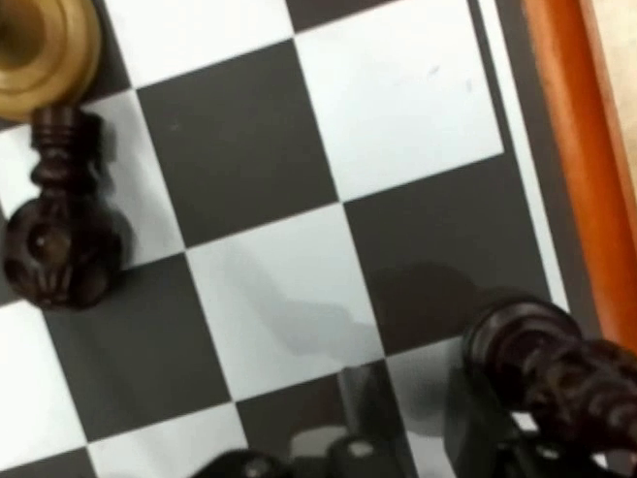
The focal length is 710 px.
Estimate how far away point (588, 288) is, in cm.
17.0
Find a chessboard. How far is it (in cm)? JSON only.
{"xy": [340, 188], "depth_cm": 17.0}
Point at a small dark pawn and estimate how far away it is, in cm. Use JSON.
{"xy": [60, 241], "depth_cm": 15.1}
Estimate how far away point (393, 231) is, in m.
0.171
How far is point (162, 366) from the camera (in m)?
0.179
